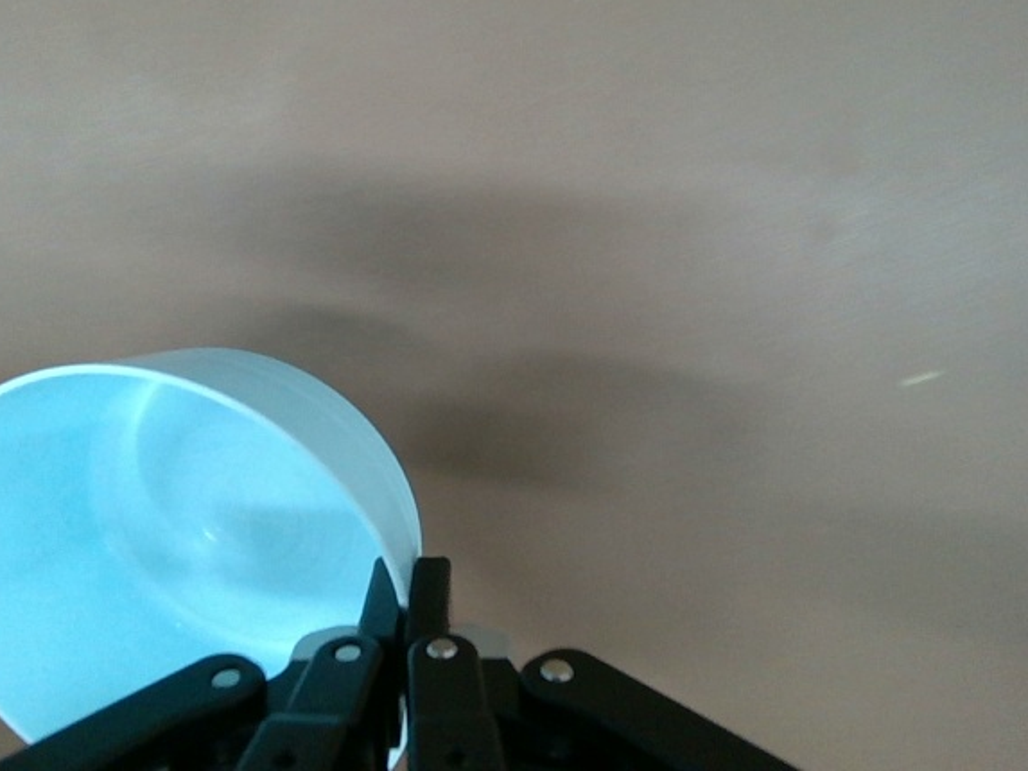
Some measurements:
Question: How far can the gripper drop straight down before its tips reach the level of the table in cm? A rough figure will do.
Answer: 11

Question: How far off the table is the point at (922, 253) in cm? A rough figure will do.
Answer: 0

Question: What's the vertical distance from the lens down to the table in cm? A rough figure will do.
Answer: 25

